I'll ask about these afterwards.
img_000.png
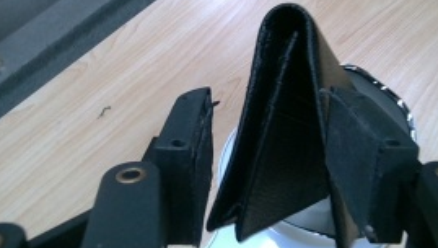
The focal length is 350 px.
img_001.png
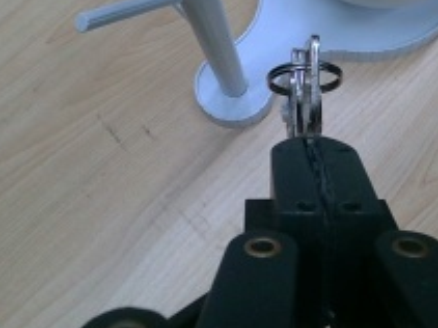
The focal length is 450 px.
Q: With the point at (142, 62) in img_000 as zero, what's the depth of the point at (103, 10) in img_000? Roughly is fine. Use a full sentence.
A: The distance from the camera to the point at (103, 10) in img_000 exceeds that to the point at (142, 62) in img_000 by 37 in.
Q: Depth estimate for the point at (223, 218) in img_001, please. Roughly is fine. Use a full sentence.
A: The point at (223, 218) in img_001 is at a depth of 13 in.
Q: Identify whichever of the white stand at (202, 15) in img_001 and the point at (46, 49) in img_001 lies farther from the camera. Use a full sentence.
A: Between the white stand at (202, 15) in img_001 and the point at (46, 49) in img_001, the object deeper in the scene is the point at (46, 49) in img_001.
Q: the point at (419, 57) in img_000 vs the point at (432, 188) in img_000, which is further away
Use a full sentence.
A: Between the point at (419, 57) in img_000 and the point at (432, 188) in img_000, the object deeper in the scene is the point at (419, 57) in img_000.
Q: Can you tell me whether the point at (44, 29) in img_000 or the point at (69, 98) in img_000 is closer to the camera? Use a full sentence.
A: In the comparison between the point at (44, 29) in img_000 and the point at (69, 98) in img_000, the closer to the camera is the point at (69, 98) in img_000.
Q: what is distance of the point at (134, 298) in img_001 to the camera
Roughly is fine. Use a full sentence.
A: Along the camera's viewing axis, the point at (134, 298) in img_001 is 12 in out.
